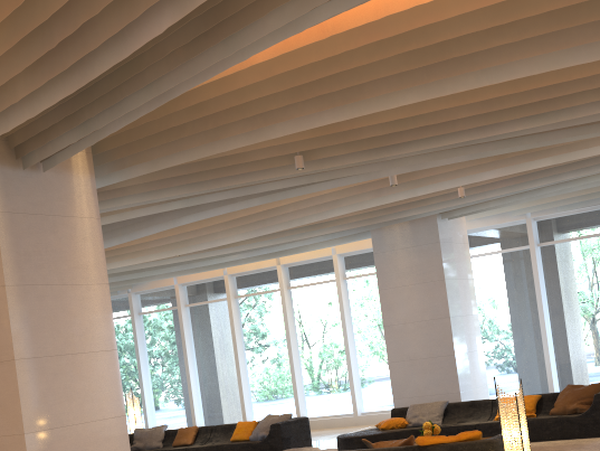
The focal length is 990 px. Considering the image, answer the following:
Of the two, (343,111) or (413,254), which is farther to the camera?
(413,254)

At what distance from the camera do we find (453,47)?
300 inches

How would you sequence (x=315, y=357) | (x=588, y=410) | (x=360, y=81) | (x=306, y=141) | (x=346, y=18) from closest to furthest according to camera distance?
(x=346, y=18) → (x=360, y=81) → (x=306, y=141) → (x=588, y=410) → (x=315, y=357)

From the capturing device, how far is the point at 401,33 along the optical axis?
7419mm

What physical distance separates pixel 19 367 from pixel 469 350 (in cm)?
982

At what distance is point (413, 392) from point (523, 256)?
12.0ft

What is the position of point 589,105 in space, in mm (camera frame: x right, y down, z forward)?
(2767, -1138, 9525)

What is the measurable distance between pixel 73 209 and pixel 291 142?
239cm

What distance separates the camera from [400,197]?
13.6 metres

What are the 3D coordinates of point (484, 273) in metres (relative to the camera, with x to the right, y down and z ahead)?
(3.50, 0.91, 18.67)

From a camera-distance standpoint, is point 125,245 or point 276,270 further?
point 276,270

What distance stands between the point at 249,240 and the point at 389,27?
991 cm

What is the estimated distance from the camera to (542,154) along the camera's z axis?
40.0ft

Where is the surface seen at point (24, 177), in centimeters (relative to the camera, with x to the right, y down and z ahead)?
(-239, -40, 884)

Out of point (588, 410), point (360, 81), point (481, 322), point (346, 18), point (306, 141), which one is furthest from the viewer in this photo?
point (481, 322)

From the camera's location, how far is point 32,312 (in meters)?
8.61

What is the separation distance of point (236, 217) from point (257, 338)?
6745 millimetres

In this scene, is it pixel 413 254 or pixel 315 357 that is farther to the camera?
pixel 315 357

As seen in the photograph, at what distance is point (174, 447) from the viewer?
1668 cm

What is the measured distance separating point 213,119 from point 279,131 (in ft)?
1.94

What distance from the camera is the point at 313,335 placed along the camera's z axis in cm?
2061

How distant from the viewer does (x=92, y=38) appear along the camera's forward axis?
6171mm

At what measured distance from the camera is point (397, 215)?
15.6m
